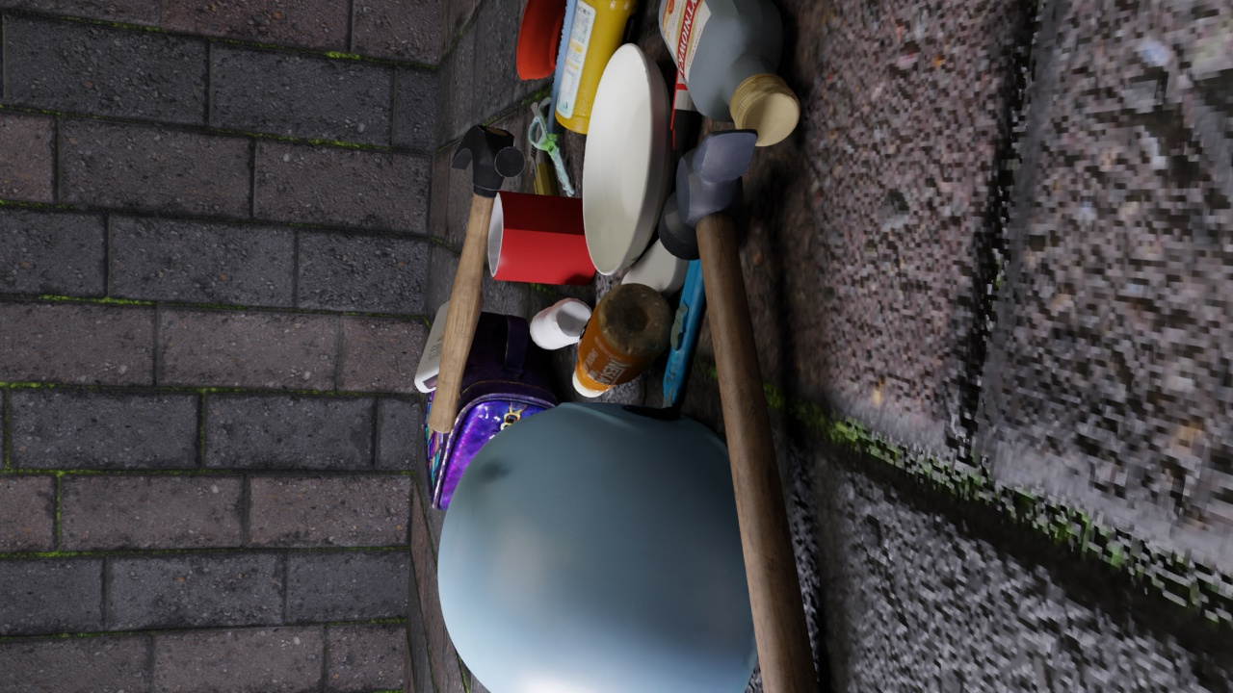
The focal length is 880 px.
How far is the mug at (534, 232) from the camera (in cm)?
88.9
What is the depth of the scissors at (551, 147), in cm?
101.6
